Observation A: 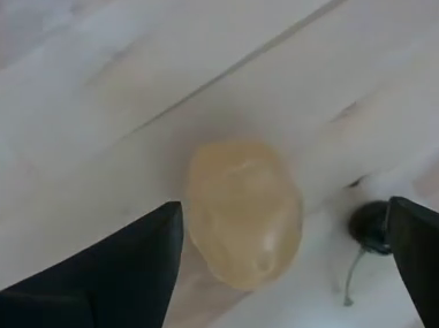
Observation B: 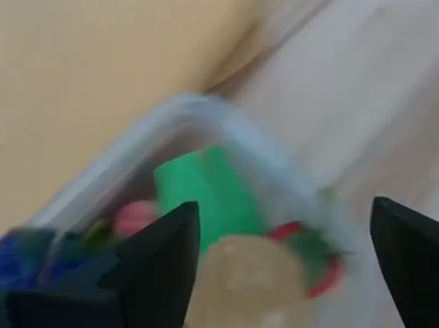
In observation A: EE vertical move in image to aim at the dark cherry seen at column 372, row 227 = down
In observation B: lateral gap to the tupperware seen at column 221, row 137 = 2 centimetres left
